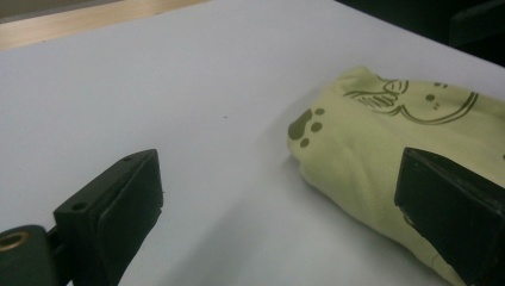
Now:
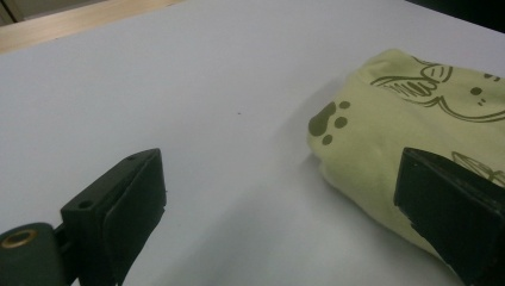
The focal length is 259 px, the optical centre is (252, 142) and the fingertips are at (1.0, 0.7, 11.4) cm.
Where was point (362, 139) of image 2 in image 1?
[335, 141]
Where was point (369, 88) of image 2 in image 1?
[341, 98]
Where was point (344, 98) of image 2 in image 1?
[319, 105]
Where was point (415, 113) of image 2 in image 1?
[380, 120]
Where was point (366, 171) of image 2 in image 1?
[339, 169]
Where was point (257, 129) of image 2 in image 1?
[242, 132]
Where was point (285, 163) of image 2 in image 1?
[267, 165]
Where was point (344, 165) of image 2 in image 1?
[320, 165]
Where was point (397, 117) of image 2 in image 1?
[365, 123]
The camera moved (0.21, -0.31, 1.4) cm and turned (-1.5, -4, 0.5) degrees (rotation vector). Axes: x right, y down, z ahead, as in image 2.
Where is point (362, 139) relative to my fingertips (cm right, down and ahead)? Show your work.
Same point in image 1: (335, 141)
Lens distortion: small
With the camera's turn undone = (335, 141) rotated by (1.5, 4, -0.5) degrees = (355, 133)
Parallax in x = 355 − 362 = -7 px, too small to triangulate
Depth ≈ 14.0 cm
Right of the camera = (x − centre x) × depth ÷ focal length = (362 − 252) × 14.0 ÷ 259 = 5.9 cm
Down from the camera = (y − centre y) × depth ÷ focal length = (139 − 142) × 14.0 ÷ 259 = -0.2 cm
From the fingertips = (right, down, depth) − fingertips = (5.9, -0.2, 14.0) − (1.0, 0.7, 11.4) = (4.9, -0.9, 2.6) cm
If I closed now, would that point be between the fingertips? no
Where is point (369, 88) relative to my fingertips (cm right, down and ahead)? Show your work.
Same point in image 1: (341, 98)
Lens distortion: small
With the camera's turn undone = (341, 98) rotated by (1.5, 4, -0.5) degrees = (362, 89)
Parallax in x = 362 − 369 = -7 px, too small to triangulate
Depth ≈ 15.9 cm
Right of the camera = (x − centre x) × depth ÷ focal length = (369 − 252) × 15.9 ÷ 259 = 7.2 cm
Down from the camera = (y − centre y) × depth ÷ focal length = (88 − 142) × 15.9 ÷ 259 = -3.3 cm
From the fingertips = (right, down, depth) − fingertips = (7.2, -3.3, 15.9) − (1.0, 0.7, 11.4) = (6.2, -4.0, 4.5) cm
If I closed now, would that point be between the fingertips? no
